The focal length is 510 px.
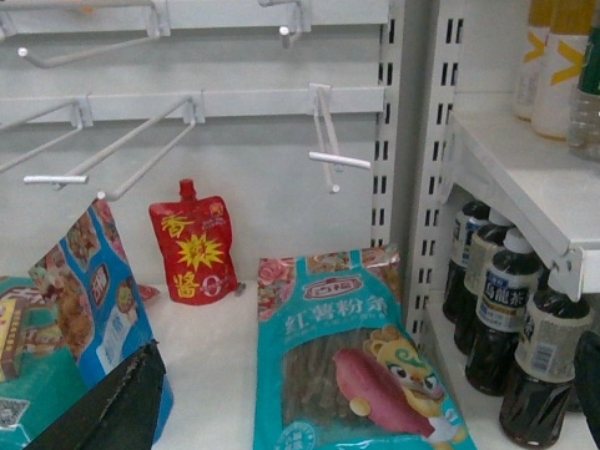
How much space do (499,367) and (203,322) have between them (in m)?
0.37

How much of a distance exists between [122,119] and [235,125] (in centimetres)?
13.2

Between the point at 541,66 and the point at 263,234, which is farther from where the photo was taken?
the point at 263,234

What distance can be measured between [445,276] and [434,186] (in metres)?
0.15

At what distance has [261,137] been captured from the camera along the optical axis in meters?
0.65

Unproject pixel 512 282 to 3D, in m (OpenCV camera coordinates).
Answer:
(0.225, 0.061, 0.522)

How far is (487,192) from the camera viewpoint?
0.50 metres

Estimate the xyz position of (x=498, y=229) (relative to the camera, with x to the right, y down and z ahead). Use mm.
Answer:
(236, 6, 588)

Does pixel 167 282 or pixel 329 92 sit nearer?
pixel 329 92

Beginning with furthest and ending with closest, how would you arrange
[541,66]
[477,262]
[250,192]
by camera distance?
[250,192] → [477,262] → [541,66]

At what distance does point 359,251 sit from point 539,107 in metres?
0.30

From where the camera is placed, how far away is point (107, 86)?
1.984 feet

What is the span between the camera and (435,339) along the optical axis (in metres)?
0.71

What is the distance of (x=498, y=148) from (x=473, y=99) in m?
0.16

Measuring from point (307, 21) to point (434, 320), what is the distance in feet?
1.48

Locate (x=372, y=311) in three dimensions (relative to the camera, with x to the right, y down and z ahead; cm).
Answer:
(8.4, 10.1, 58.2)

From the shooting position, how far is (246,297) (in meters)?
0.71

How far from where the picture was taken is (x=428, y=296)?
77.8 centimetres

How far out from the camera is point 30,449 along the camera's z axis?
7.0 centimetres

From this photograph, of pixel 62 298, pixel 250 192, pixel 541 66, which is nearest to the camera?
pixel 62 298

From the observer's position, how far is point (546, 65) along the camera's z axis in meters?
0.51

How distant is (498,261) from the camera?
53.7 cm
